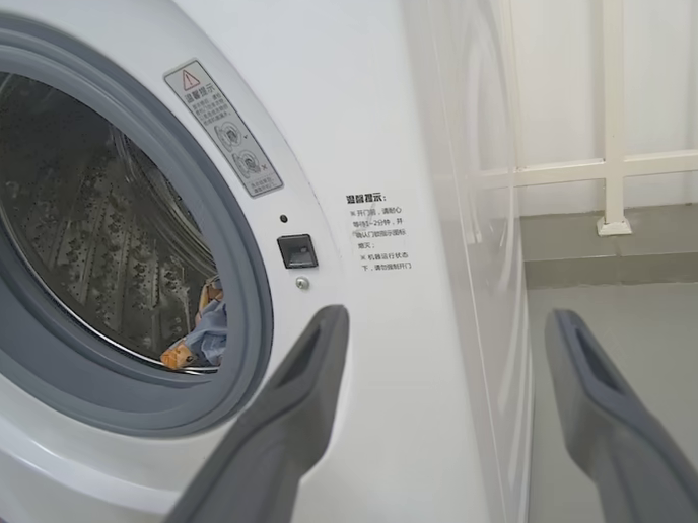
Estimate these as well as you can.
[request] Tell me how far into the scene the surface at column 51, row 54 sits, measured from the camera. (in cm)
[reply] 30.4
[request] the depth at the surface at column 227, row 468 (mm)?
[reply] 69
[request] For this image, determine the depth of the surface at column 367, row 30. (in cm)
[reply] 21.6
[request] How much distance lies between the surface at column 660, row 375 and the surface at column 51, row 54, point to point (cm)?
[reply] 81.3
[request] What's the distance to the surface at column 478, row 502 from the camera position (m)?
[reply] 0.335
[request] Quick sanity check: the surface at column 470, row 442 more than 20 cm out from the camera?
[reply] Yes.
